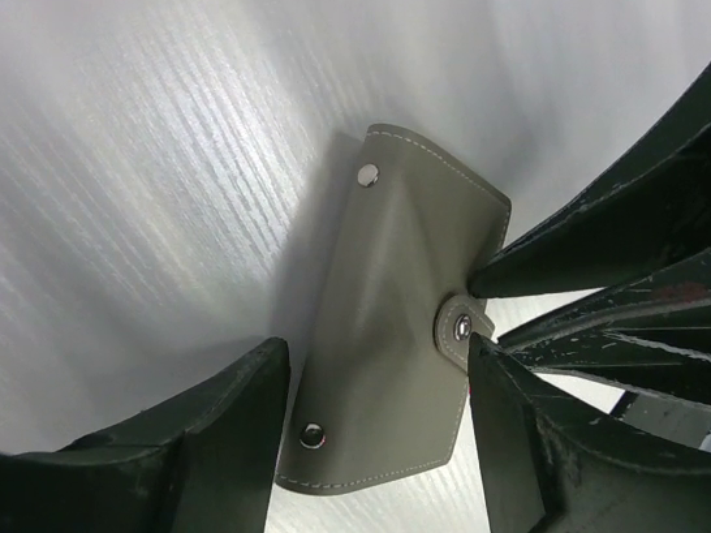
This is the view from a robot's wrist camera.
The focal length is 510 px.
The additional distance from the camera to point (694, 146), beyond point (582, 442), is 70 mm.
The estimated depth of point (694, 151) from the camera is 141 mm.
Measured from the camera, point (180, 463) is 71 mm away.
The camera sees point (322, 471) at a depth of 142 mm.
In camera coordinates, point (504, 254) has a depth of 173 mm.
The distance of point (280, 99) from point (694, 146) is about 117 mm.
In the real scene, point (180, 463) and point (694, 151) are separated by 152 mm, point to point.
